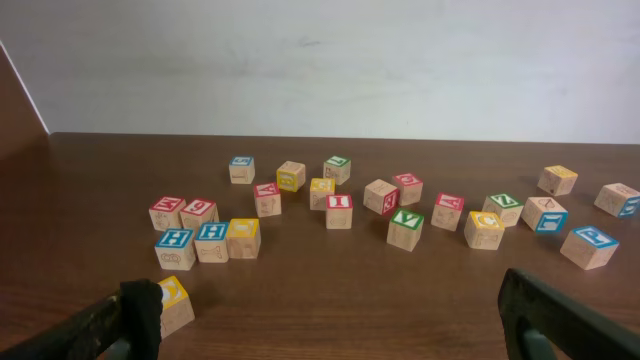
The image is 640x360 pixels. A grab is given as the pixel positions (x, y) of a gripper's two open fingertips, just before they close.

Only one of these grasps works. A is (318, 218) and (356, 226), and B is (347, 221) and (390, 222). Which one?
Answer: A

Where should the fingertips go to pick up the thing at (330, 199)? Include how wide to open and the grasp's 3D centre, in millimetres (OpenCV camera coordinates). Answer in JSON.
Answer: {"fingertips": [[317, 218], [359, 219]], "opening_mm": 51, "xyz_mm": [23, 47, 400]}

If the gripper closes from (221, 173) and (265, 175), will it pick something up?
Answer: Yes

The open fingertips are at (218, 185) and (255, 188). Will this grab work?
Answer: No

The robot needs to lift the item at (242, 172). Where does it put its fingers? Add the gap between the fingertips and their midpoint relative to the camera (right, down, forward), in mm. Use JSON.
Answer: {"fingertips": [[225, 174], [260, 175]], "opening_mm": 55, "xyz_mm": [-118, -10, 500]}

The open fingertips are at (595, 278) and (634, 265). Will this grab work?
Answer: No

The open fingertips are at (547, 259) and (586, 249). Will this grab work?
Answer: No

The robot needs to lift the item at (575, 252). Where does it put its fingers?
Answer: [[556, 232], [620, 277]]

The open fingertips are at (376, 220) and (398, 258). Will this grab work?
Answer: No

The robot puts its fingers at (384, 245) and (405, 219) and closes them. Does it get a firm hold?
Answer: Yes

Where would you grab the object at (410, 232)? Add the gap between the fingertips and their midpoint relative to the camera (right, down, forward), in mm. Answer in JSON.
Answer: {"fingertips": [[383, 227], [427, 244]], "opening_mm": 53, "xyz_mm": [98, 63, 373]}

